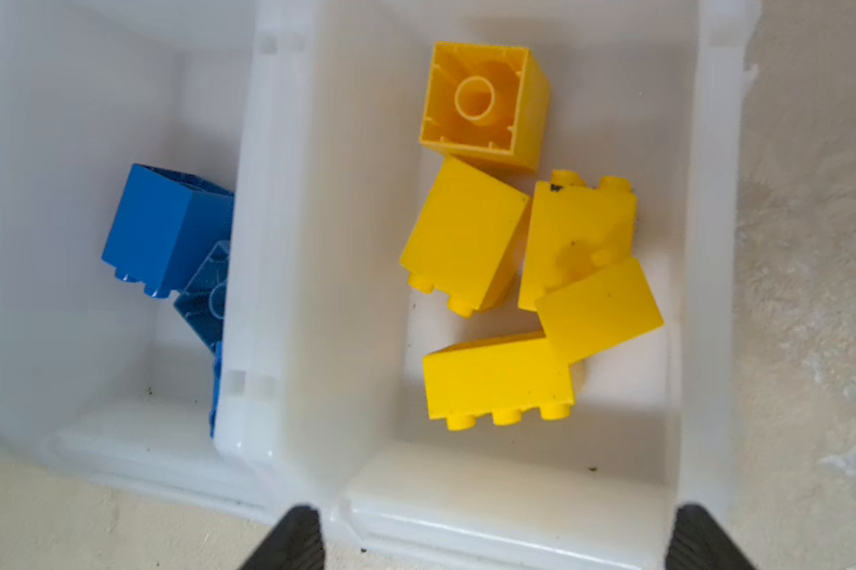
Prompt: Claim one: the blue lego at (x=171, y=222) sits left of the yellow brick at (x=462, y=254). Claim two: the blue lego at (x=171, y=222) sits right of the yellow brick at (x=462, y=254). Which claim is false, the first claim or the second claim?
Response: the second claim

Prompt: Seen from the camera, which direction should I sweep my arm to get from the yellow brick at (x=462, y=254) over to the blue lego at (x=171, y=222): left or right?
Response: left

